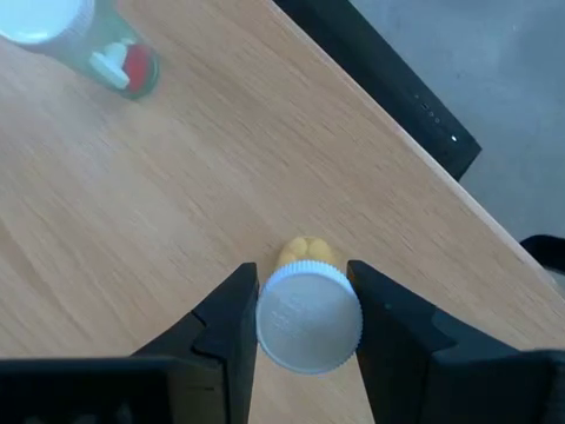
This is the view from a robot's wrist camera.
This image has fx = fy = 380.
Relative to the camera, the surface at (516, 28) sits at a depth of 42.5 inches.
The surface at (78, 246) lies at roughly 6.0 inches from the camera.
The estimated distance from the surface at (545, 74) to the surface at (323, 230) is 48.9 inches.
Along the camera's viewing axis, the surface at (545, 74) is 42.8 inches out.
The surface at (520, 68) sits 42.7 inches from the camera.
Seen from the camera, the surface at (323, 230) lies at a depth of 6.0 inches.
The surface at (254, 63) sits 5.8 inches from the camera.
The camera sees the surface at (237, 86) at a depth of 5.8 inches.
